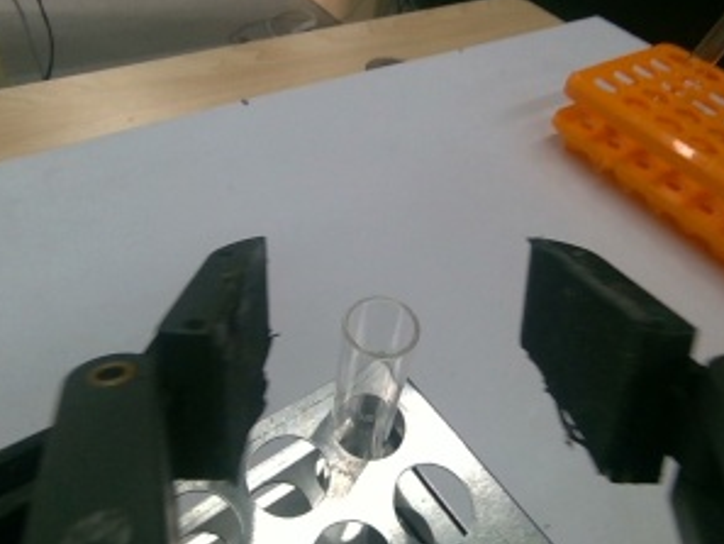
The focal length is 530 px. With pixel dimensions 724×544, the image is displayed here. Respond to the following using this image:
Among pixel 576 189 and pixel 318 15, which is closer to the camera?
pixel 576 189

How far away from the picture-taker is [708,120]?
1.053ft

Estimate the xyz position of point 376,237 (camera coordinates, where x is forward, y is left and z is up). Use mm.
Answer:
(277, -7, 18)

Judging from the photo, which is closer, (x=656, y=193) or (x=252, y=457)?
(x=252, y=457)

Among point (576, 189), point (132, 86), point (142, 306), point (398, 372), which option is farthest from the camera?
point (132, 86)

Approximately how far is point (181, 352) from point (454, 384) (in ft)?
0.57

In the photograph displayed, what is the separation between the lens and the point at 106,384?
0.219ft

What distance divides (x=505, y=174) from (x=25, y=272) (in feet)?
0.88

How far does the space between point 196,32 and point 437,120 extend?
1.60 m

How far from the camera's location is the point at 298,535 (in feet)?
0.36

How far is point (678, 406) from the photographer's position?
7.3 cm

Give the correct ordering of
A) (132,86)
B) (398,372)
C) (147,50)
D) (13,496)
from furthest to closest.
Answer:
(147,50) → (132,86) → (398,372) → (13,496)

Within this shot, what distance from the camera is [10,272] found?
22.4cm

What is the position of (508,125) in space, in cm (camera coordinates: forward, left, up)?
(37.2, -10.2, 10.2)

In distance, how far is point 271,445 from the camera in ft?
0.40

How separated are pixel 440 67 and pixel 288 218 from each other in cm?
21.3

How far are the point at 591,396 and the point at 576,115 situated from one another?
0.32 metres

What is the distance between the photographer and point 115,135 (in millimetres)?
295

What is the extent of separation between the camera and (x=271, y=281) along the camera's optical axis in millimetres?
247

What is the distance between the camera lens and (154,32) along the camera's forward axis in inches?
65.13

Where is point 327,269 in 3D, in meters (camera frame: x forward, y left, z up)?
(0.257, 0.017, 0.001)

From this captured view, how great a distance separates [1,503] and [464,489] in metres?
0.10

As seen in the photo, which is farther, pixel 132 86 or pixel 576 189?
pixel 132 86
